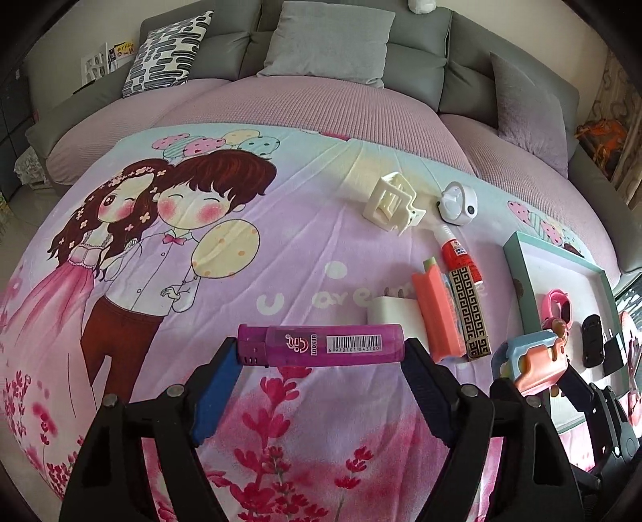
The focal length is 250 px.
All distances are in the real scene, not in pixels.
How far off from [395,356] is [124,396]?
189 mm

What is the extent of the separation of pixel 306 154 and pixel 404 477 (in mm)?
351

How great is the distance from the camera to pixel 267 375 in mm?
154

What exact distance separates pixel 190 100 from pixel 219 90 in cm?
8.6

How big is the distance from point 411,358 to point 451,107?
991 millimetres

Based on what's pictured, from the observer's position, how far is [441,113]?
70.8 cm

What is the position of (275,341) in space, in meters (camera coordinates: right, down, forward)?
(-0.020, 0.030, 0.109)

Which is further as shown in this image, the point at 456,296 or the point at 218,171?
the point at 218,171

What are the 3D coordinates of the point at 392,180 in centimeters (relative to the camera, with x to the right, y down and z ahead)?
(7.0, -9.3, 21.8)

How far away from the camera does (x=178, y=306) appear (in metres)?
0.172

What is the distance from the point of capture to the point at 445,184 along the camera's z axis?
29.9cm

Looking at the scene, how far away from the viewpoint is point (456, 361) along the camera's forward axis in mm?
169

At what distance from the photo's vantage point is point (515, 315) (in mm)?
195

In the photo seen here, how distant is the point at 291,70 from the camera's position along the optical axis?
22.13 inches

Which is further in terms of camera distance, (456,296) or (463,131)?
(463,131)

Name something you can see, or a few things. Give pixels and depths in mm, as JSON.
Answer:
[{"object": "purple lighter", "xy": [341, 343], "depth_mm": 110}, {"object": "cartoon blanket", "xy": [200, 261], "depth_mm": 198}]

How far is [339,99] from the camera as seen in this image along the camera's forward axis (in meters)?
0.462

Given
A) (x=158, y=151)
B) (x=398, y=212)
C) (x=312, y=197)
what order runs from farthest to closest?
1. (x=158, y=151)
2. (x=312, y=197)
3. (x=398, y=212)
